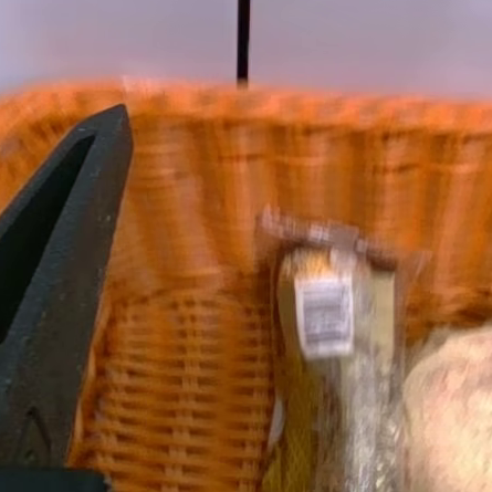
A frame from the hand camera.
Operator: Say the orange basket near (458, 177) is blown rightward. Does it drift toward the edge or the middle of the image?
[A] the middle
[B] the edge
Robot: [B] the edge
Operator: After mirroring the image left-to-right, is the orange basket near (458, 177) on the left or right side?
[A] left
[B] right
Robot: [A] left
